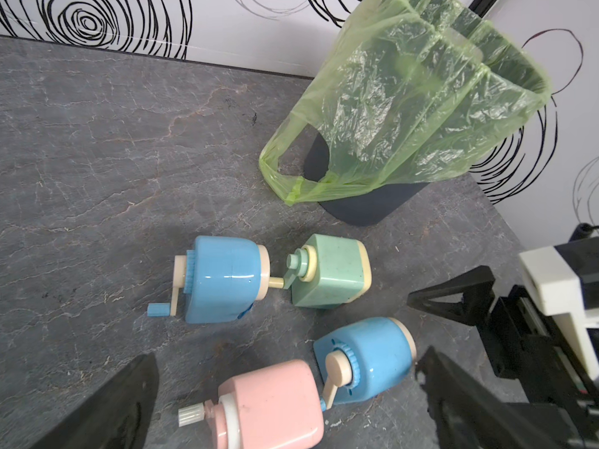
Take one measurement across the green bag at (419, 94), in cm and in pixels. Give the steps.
Real size ≈ 28.1 cm
Opposite edges: (338, 198), (480, 18)
Size in pixels = sqrt((480 - 338)^2 + (198 - 18)^2) = 229 px
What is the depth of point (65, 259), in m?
0.270
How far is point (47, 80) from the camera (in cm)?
36.7
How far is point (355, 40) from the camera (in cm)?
25.5
